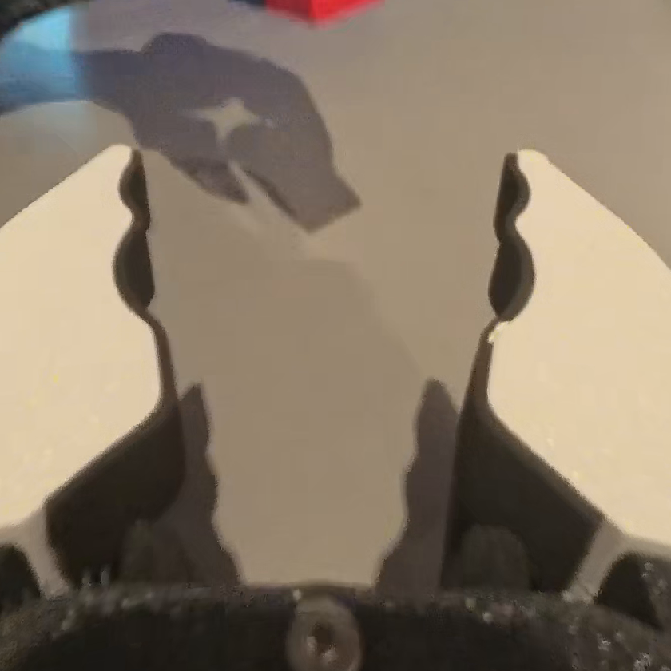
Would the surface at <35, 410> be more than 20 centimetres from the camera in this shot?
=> no
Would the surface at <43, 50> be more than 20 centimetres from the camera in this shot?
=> yes
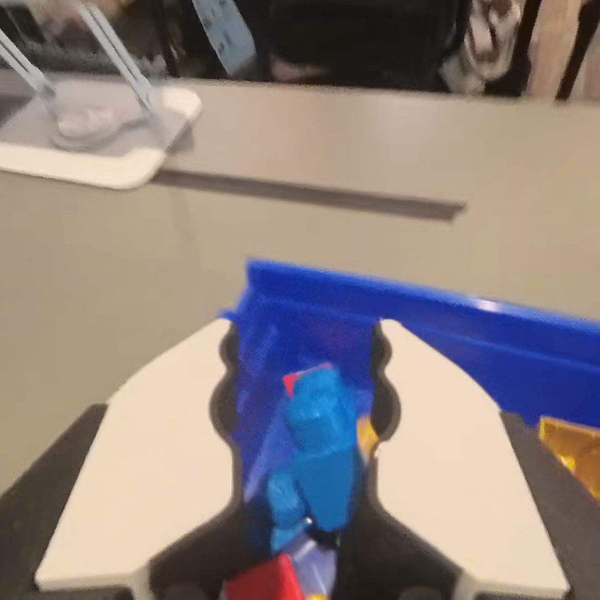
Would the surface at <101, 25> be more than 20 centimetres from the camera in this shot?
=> yes
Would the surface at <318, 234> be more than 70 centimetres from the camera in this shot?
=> no
